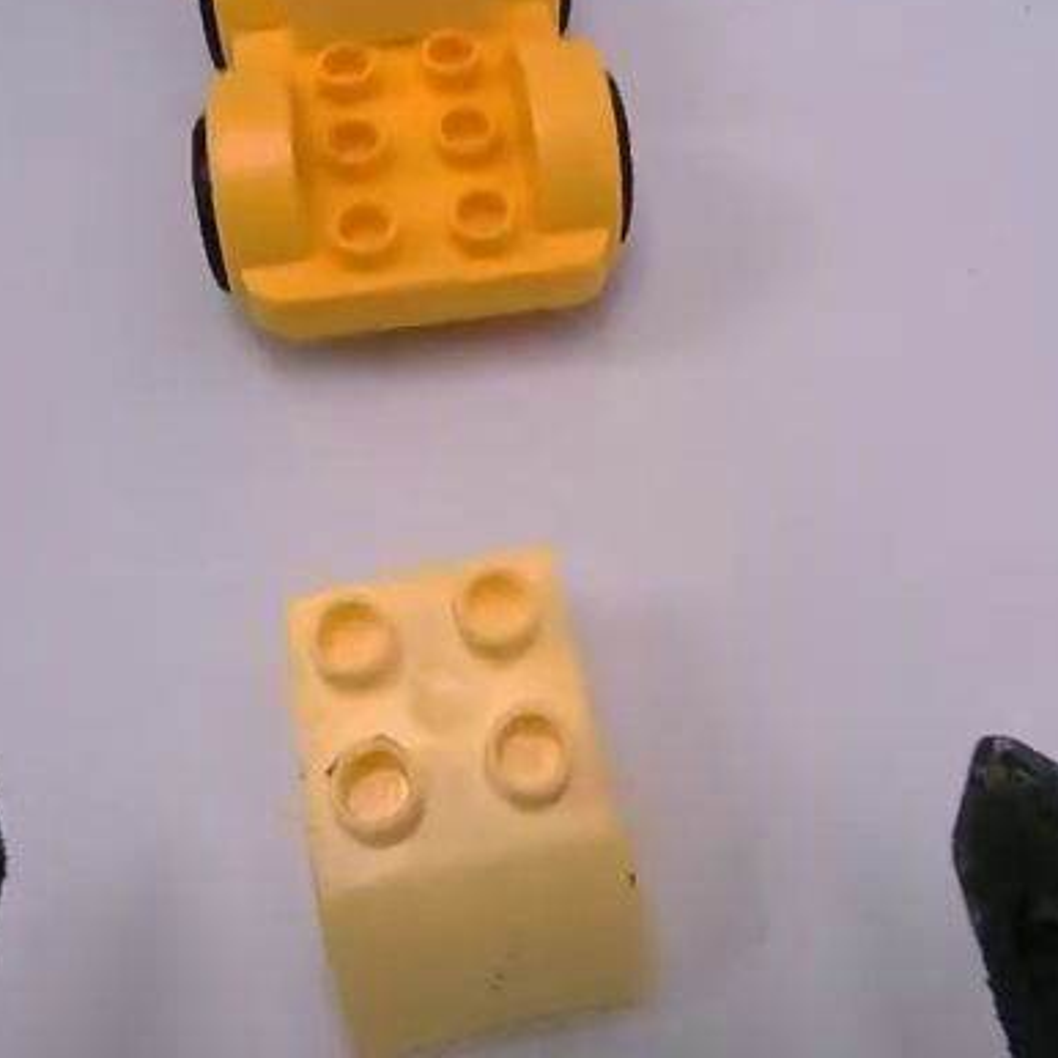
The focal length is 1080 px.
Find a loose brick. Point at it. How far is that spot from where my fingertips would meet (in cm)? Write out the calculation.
Where the fingertips would meet: at (474, 807), depth: about 9.5 cm
Loose brick: at (456, 798), depth: about 11.1 cm
Forward = object depth - fingertip depth = 11.1 - 9.5 = 1.6 cm
Right of the fingertips: about -0.2 cm
Down from the fingertips: about 0.5 cm
Straight-line distance = sqrt(forward^2 + right^2 + down^2) = sqrt(1.6^2 + (-0.2)^2 + 0.5^2) = 1.7 cm
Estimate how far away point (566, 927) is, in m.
0.109
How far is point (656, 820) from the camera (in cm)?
12.9
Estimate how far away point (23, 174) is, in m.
0.183
